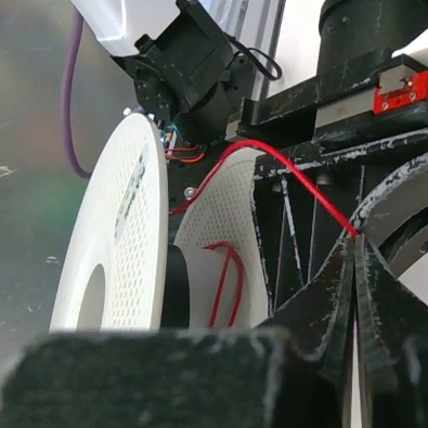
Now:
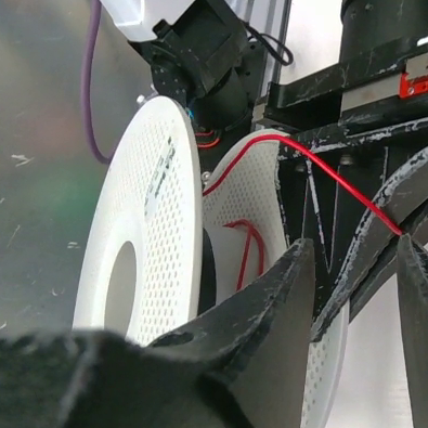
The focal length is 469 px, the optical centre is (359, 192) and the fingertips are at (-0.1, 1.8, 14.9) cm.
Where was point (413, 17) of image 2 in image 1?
[391, 30]
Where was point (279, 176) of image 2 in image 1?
[254, 196]
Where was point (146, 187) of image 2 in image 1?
[118, 207]
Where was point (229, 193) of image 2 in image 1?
[211, 213]
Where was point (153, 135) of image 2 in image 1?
[127, 153]
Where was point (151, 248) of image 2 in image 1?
[118, 272]
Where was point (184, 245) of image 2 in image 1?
[147, 270]
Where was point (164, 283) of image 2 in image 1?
[127, 309]
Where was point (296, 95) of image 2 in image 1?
[270, 112]
